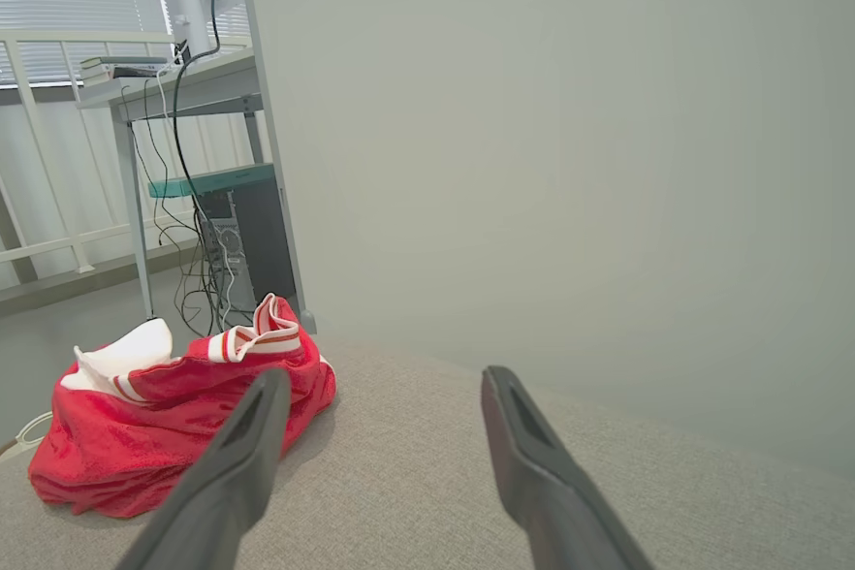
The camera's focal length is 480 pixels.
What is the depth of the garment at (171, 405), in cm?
33.4
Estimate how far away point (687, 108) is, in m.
0.50
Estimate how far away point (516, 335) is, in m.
0.72
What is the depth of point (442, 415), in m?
0.40
